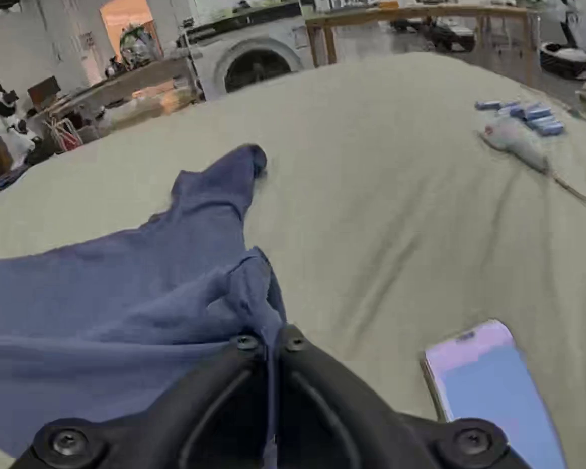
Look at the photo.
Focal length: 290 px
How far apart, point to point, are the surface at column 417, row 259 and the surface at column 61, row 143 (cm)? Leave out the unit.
473.1
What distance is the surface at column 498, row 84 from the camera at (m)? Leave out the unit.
0.516
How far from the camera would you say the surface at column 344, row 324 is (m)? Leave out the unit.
0.223
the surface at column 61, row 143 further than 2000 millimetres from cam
Yes
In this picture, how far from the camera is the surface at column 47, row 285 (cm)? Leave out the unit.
31.0
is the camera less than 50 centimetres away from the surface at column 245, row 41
No
